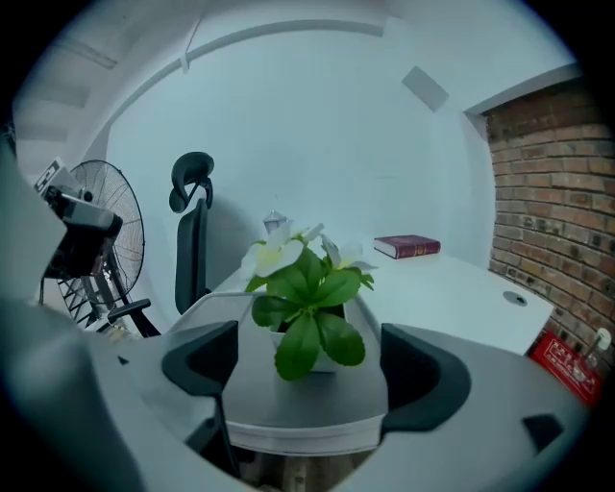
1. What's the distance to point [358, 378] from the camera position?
4 in
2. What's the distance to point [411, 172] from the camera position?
21 in
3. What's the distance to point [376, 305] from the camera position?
10 in
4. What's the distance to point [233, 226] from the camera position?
24 in
